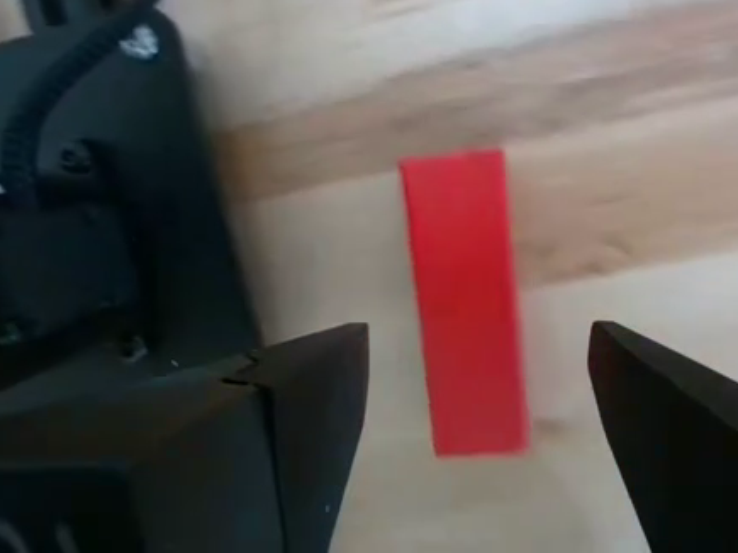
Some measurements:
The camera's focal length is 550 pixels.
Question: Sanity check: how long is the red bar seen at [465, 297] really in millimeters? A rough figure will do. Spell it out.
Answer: Ninety-three millimetres.

